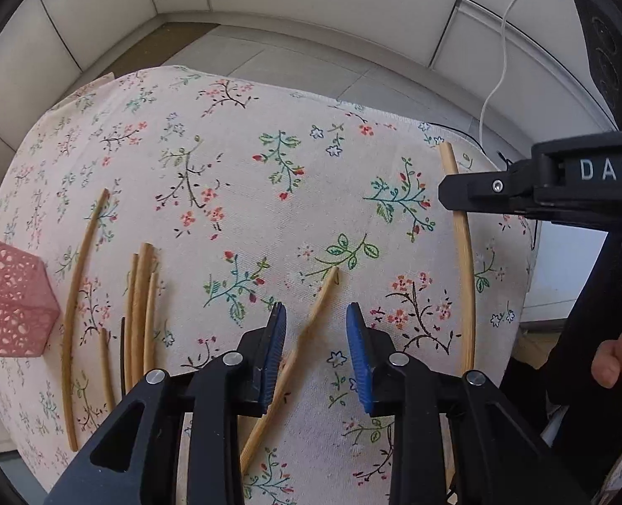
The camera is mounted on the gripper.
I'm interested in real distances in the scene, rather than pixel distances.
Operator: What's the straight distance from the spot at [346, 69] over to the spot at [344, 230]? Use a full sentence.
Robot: The distance separating the spot at [346, 69] and the spot at [344, 230] is roughly 59.6 centimeters.
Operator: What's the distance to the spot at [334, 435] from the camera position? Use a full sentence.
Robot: The distance from the camera to the spot at [334, 435] is 11.6 centimeters.
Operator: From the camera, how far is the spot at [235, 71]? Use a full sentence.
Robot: The spot at [235, 71] has a depth from the camera of 52.4 centimeters.
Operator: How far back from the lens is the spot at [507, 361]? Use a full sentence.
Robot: Relative to the camera, the spot at [507, 361] sits at a depth of 12.4 centimeters.
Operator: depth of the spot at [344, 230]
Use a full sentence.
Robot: The camera is separated from the spot at [344, 230] by 14.5 centimeters.
